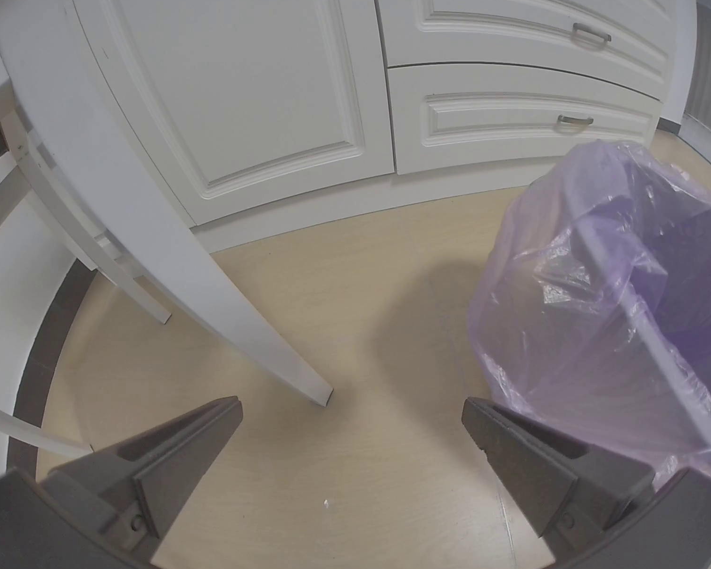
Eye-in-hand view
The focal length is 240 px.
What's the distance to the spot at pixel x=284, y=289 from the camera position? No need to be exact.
410 mm.
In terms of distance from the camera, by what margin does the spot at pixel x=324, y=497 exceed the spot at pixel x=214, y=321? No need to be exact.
102 mm.
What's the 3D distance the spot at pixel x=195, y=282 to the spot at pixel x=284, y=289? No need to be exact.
approx 312 mm
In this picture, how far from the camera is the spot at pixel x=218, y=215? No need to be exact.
The spot at pixel x=218, y=215 sits about 427 mm away.
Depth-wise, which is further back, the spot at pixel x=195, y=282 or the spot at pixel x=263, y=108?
That would be the spot at pixel x=263, y=108.
